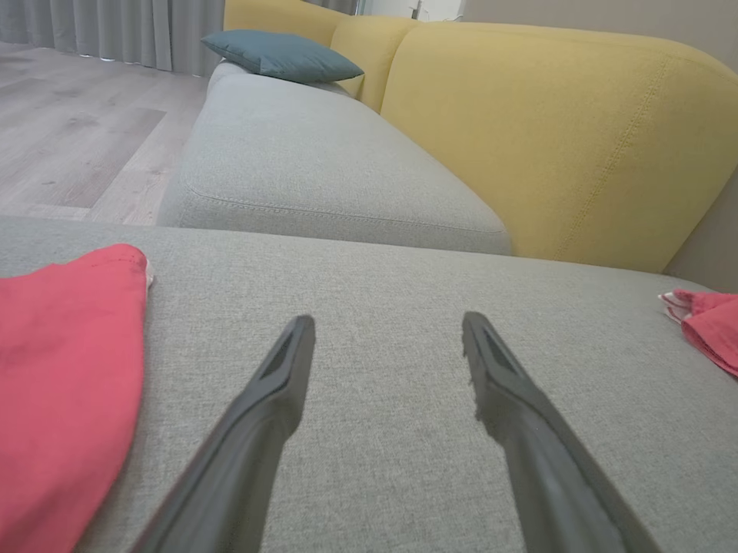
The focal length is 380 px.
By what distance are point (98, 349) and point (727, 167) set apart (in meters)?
0.870

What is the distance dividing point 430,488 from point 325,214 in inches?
16.53

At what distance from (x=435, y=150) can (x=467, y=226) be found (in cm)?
50.3

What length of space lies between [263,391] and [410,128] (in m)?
1.253

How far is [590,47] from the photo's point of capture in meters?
0.616

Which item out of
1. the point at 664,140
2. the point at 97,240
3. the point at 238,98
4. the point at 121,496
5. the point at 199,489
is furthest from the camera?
the point at 238,98

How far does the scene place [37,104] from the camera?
5.381ft

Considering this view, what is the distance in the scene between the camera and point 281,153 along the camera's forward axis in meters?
0.603

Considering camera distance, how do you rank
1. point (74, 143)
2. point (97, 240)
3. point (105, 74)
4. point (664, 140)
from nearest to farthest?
point (97, 240) → point (664, 140) → point (74, 143) → point (105, 74)

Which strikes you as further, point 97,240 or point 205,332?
point 97,240

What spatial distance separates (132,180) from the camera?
1231mm

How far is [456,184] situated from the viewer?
737mm

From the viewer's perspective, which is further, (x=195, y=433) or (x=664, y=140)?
(x=664, y=140)

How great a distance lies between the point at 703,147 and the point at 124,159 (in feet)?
5.264

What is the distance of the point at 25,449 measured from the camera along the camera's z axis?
0.130m

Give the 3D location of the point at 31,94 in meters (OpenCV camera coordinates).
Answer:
(-1.542, -0.834, 1.743)

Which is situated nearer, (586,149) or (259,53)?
(586,149)

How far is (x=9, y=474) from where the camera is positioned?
116mm

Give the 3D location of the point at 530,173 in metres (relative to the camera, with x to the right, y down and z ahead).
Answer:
(0.297, -0.189, 0.684)

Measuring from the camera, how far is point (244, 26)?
2.356 m

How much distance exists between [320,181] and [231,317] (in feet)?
1.206

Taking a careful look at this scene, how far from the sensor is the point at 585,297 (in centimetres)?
37.4

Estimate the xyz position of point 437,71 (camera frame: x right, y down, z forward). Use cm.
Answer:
(19.2, -57.7, 106.7)
